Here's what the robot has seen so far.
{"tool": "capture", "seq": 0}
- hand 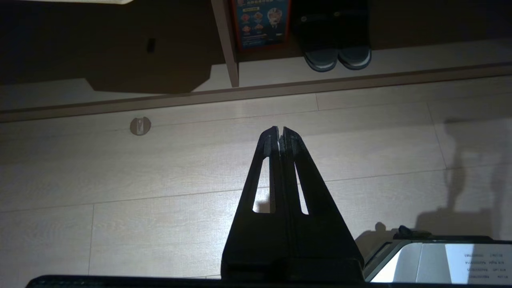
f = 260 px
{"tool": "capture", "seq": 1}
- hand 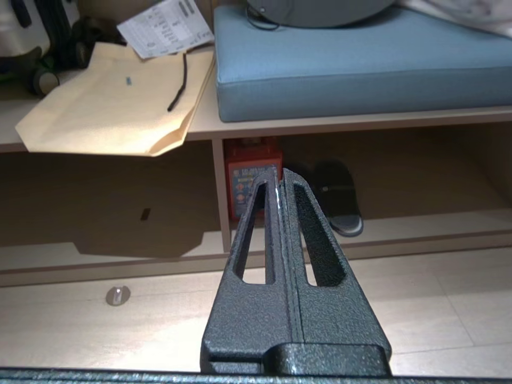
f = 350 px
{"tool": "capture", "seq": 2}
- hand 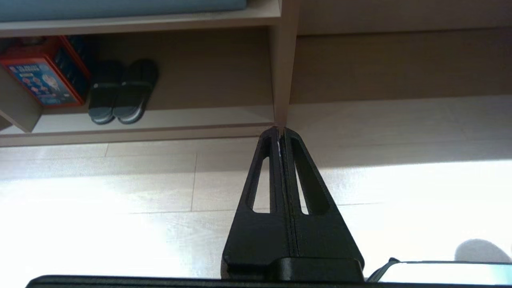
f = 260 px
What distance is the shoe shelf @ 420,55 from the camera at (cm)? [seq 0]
Depth: 68 cm.
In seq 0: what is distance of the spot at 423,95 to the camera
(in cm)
The spot at 423,95 sits about 73 cm away.
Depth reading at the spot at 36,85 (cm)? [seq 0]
About 69 cm from the camera.
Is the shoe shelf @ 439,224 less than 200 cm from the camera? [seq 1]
yes
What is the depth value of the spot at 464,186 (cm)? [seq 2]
Roughly 77 cm from the viewpoint.
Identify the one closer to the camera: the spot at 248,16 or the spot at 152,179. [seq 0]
Closer: the spot at 248,16
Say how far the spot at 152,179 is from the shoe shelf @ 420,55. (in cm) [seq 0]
Roughly 78 cm.
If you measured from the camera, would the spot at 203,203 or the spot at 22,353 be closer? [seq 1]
The nearer one is the spot at 22,353.
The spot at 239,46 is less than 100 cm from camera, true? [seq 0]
yes
